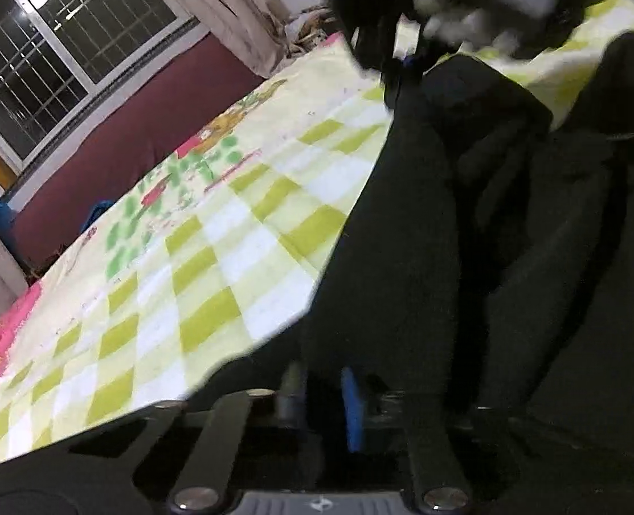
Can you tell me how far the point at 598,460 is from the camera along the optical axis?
0.059m

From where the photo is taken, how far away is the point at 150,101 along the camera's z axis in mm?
1883

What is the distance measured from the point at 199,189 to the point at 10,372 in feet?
1.452

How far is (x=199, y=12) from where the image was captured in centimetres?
178.4

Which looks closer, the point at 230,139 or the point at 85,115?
the point at 230,139

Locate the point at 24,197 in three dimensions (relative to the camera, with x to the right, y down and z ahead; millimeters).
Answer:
(-1583, -334, 1888)

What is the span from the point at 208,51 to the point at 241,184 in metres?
1.702

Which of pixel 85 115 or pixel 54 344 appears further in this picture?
pixel 85 115

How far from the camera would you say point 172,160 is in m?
1.036

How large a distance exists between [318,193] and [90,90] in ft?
7.175

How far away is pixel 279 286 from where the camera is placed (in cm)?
30.4

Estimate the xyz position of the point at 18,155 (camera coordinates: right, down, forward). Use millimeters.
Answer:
(-1739, -606, 1981)

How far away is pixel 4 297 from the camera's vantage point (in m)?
1.783

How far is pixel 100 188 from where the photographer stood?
1889 millimetres

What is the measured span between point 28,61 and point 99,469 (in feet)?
8.763

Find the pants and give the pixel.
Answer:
(515,232)

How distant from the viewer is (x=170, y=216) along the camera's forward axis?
0.616 meters

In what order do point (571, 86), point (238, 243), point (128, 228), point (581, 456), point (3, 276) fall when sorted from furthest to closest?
1. point (3, 276)
2. point (128, 228)
3. point (238, 243)
4. point (571, 86)
5. point (581, 456)
